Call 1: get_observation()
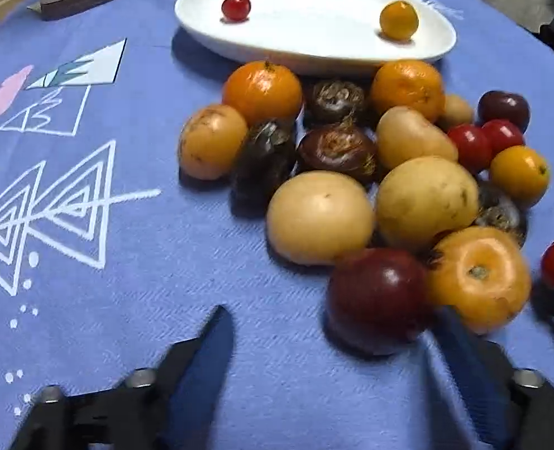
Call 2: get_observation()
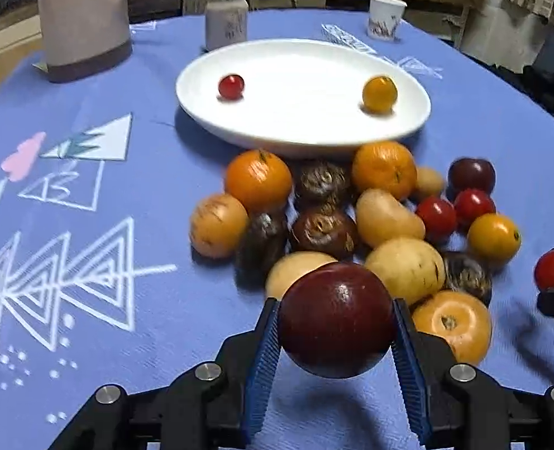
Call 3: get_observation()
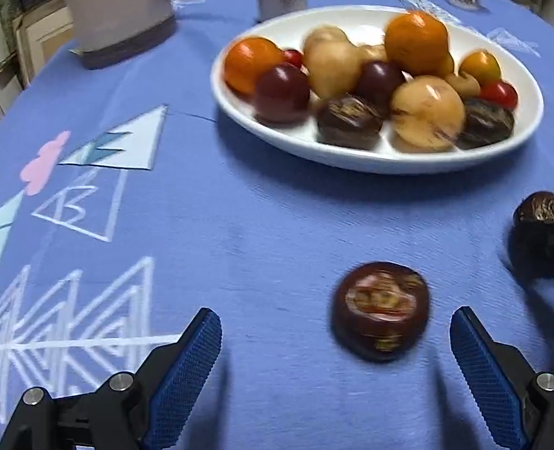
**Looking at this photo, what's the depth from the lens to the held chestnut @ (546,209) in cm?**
about 13.0 cm

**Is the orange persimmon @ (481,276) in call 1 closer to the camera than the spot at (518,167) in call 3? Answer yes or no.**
yes

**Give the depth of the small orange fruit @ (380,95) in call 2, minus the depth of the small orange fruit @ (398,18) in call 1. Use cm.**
6.0 cm

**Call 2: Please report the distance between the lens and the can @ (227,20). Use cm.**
about 42.6 cm

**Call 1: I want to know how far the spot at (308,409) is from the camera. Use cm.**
about 11.0 cm

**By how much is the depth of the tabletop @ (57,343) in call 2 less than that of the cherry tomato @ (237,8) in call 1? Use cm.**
10.2 cm

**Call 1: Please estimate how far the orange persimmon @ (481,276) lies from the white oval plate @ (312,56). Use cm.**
about 15.5 cm

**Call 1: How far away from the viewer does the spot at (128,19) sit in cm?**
about 31.6 cm

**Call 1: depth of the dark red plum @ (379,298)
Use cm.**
about 10.4 cm

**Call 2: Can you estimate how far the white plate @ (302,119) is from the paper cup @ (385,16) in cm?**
about 39.9 cm

